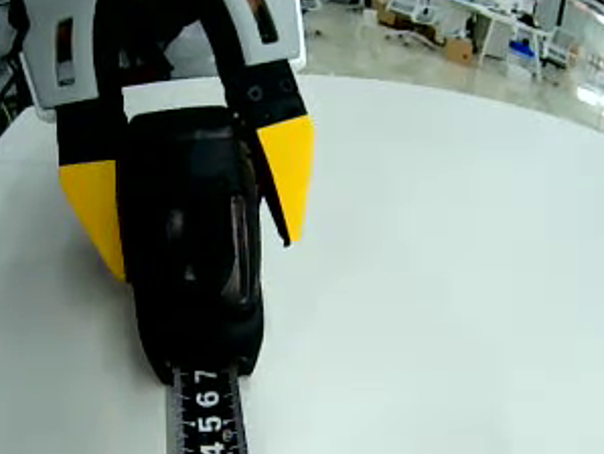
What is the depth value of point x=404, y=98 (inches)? 17.4 inches
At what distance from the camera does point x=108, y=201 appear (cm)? 13.9 centimeters
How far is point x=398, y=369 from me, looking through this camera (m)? 0.166 meters
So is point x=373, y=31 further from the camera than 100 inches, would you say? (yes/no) yes
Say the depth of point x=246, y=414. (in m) 0.143 meters
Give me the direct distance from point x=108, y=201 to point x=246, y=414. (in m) 0.092 meters
